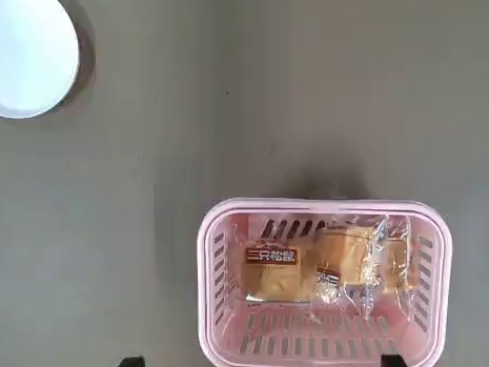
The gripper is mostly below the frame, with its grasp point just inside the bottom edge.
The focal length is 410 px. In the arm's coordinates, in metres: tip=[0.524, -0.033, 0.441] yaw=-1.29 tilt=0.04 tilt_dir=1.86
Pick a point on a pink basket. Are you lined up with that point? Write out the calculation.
Pink basket: at (270, 340)
Spot straight below the gripper: (296, 218)
Error right in the image ≈ -0.031 m
Error up in the image ≈ -0.145 m
Image right, in the arm's axes = (cos(yaw), sin(yaw)) = (cos(-1.29), sin(-1.29)) = (0.277, -0.961)
Image up, in the arm's axes = (-sin(yaw), cos(yaw)) = (0.961, 0.277)
Move = error right * image right + error up * image up = -0.031 * (0.277, -0.961) + (-0.145) * (0.961, 0.277) = (-0.148, -0.010) m
New position = tip + move = (0.524, -0.033) + (-0.148, -0.010) = (0.376, -0.043) m
Length of the move = sqrt((-0.148)^2 + (-0.010)^2) = 0.148 m
Lined up (within 0.02 m)? 0.148 >= 0.02, so no
